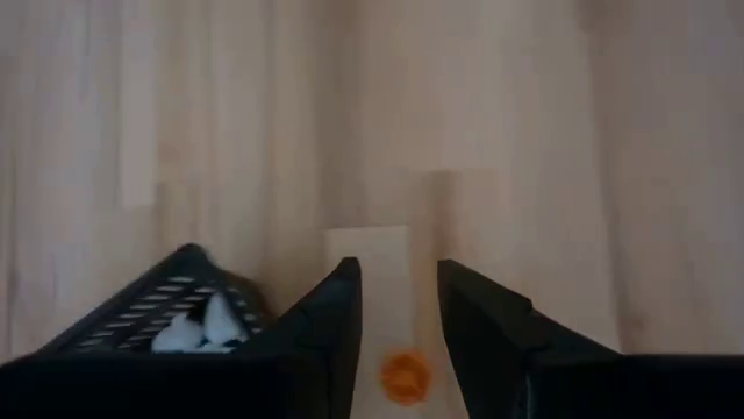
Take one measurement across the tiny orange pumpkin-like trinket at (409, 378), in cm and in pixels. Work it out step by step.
Real size: about 2.3 cm
Opposite edges: (381, 378), (430, 378)
Size in the image = 430 - 381 = 49 px
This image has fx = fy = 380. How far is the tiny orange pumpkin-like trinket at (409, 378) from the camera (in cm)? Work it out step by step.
Distance = focal length * real size / size in the image = 380 * 2.3 / 49 = 17.8 cm
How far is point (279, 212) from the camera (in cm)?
19.4
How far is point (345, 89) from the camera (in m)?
0.195
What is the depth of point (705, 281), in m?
0.165
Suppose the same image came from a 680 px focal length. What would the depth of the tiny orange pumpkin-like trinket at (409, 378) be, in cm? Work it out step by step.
Distance = focal length * real size / size in the image = 680 * 2.3 / 49 = 31.9 cm
